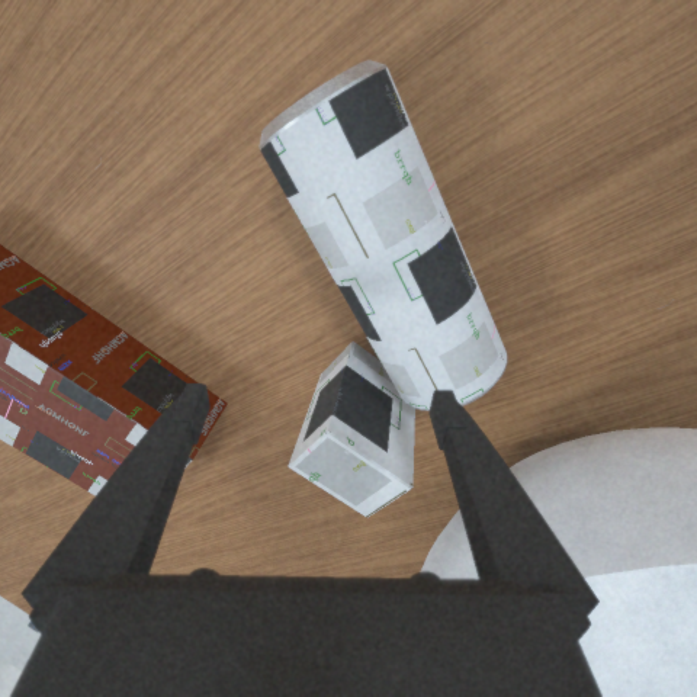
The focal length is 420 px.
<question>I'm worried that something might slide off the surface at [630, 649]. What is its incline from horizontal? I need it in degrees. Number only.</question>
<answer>51</answer>
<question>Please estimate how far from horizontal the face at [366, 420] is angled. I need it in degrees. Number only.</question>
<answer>90</answer>
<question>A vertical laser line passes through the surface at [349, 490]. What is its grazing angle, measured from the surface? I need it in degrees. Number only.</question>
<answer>90</answer>
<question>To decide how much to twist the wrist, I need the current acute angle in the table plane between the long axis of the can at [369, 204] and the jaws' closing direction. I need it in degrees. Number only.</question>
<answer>58</answer>
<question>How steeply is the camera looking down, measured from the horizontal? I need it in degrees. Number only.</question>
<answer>57</answer>
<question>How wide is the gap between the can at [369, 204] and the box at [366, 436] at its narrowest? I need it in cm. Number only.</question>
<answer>0.9</answer>
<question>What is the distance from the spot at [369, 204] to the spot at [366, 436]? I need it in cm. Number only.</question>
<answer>9.8</answer>
